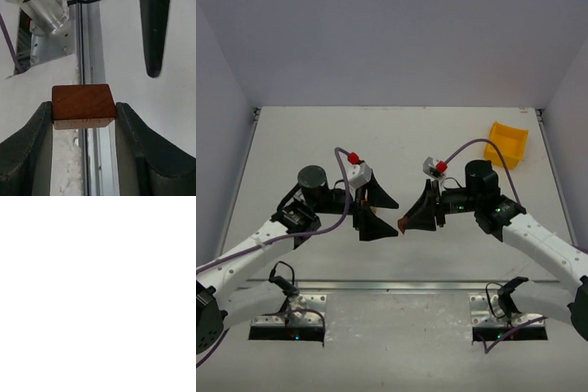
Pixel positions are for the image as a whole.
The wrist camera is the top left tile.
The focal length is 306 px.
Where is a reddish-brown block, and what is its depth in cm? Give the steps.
Location: (83, 104)
Opposite edges: (52, 108), (116, 105)
Size in pixels = sqrt((116 - 52)^2 + (108 - 105)^2) = 64 px
Physical size: about 3.0 cm
Distance from the camera = focal length * physical size / size in pixels = 306 * 3.0 / 64 = 14.3 cm
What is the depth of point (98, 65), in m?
0.46
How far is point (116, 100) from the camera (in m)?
0.42
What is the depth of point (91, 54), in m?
0.48
